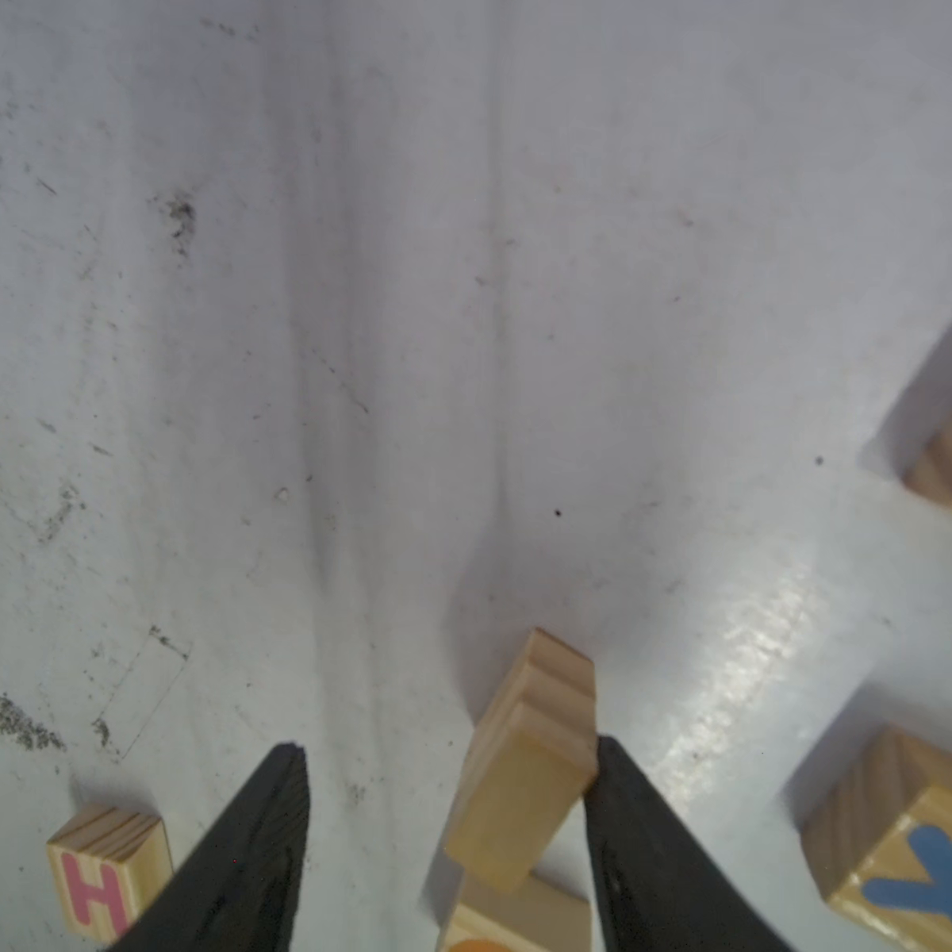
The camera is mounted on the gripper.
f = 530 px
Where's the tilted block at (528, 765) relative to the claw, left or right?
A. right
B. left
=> A
